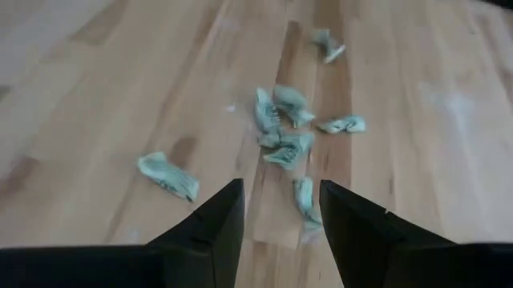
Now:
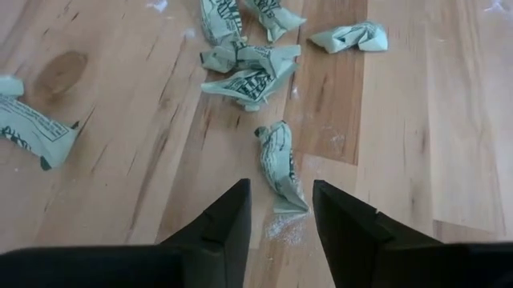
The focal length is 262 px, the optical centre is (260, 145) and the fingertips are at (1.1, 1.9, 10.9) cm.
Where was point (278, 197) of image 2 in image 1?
[307, 219]
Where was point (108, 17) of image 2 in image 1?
[204, 116]
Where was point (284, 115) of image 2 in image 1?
[306, 172]
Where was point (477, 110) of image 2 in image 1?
[424, 165]
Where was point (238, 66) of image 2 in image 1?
[279, 145]
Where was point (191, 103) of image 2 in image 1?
[253, 166]
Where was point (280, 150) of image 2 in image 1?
[307, 192]
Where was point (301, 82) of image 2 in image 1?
[314, 152]
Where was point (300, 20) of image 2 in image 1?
[312, 116]
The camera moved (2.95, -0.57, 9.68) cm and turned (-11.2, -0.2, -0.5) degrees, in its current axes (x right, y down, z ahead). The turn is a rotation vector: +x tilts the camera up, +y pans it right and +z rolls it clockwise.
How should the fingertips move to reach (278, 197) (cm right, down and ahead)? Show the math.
Match in image 1: (307, 219)
Lens distortion: small
Corrected for the turn = (307, 219) rotated by (11.2, 0.2, 0.5) degrees = (306, 166)
Parallax in y = 166 - 197 = -31 px
Pixels from centre = 166 - 145 = 21 px
Depth = (focal length × move down - pixels from centre × move ahead) / parallax = (262 × (-0.57) - 21 × 9.68) / (-31) = (-149.34 - 203.28) / (-31) = -352.62 / (-31) = 11.4 cm
Right of the camera = (x - centre x) × depth / focal length = (278 - 260) × 11.4 / 262 = 0.8 cm
Down from the camera = (y - centre y) × depth / focal length = (197 - 145) × 11.4 / 262 = 2.3 cm
Offset = (right, down, depth) - fingertips = (0.8, 2.3, 11.4) - (1.1, 1.9, 10.9) = (-0.3, 0.4, 0.5) cm
Would closing now pinch that exact spot? yes
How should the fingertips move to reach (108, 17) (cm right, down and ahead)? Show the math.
Match in image 1: (204, 116)
Lens distortion: small
Corrected for the turn = (204, 116) rotated by (11.2, 0.2, 0.5) degrees = (203, 62)
Parallax in x = 203 - 108 = 95 px
Pixels from centre = 203 - 260 = -57 px
Depth = (focal length × move right - pixels from centre × move ahead) / parallax = (262 × 2.95 - (-57) × 9.68) / 95 = (772.9 - (-551.76)) / 95 = 1324.66 / 95 = 13.9 cm
Right of the camera ≈ -8.2 cm
Down from the camera ≈ -6.9 cm
Offset = (right, down, depth) - fingertips = (-8.2, -6.9, 13.9) - (1.1, 1.9, 10.9) = (-9.3, -8.8, 3.0) cm
Would closing now pinch that exact spot? no
